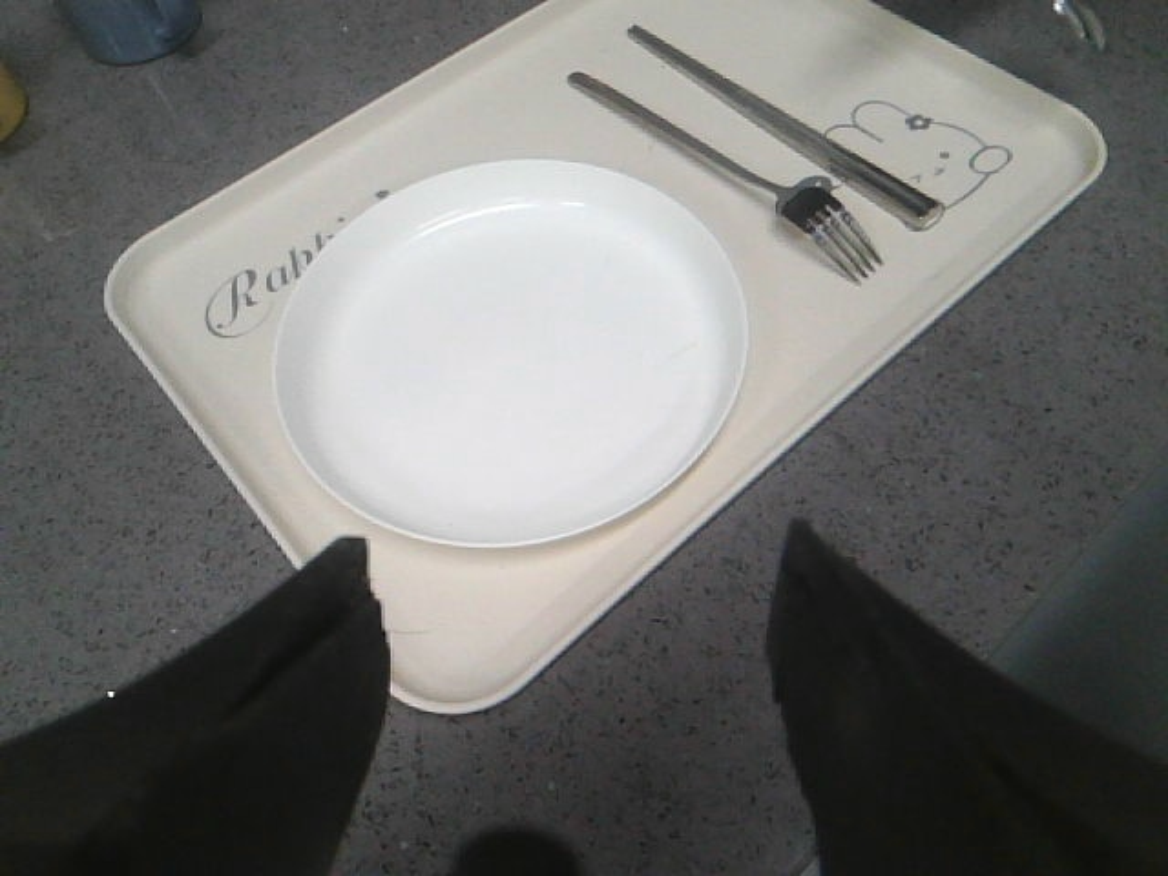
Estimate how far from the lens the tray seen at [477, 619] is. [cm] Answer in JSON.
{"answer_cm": 30}
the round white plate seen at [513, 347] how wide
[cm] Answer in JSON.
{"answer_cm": 18}
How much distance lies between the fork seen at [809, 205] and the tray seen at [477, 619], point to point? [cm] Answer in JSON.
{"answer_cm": 22}
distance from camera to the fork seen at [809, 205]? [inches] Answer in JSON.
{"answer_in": 15}
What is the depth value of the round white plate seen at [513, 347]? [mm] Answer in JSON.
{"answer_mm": 363}
